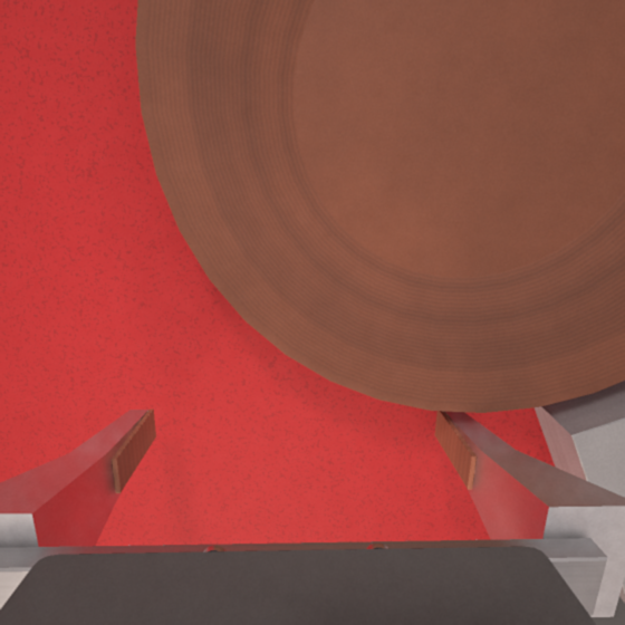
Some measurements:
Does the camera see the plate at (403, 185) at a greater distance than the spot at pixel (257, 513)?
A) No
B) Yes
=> A) No
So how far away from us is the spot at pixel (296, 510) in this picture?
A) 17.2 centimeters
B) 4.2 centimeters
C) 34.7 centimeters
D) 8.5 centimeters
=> A) 17.2 centimeters
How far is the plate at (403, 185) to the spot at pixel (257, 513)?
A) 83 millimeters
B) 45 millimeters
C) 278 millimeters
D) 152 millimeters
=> D) 152 millimeters
